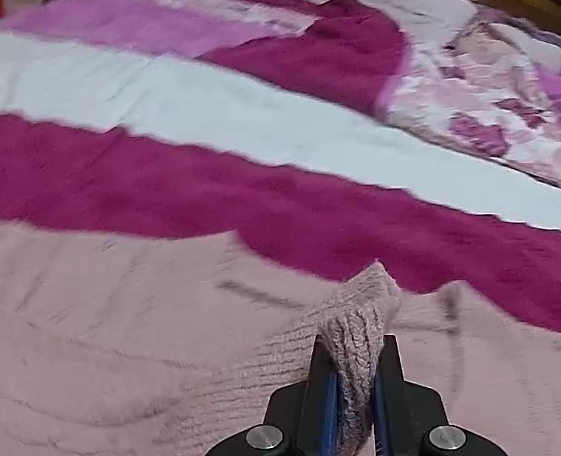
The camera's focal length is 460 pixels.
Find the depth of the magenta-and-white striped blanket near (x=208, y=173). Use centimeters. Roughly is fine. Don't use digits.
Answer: thirty-seven centimetres
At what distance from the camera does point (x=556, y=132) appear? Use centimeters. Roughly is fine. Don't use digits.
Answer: fifty-eight centimetres
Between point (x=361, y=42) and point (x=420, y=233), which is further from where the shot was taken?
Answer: point (x=361, y=42)
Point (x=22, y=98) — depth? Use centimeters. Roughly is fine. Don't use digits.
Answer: forty-three centimetres
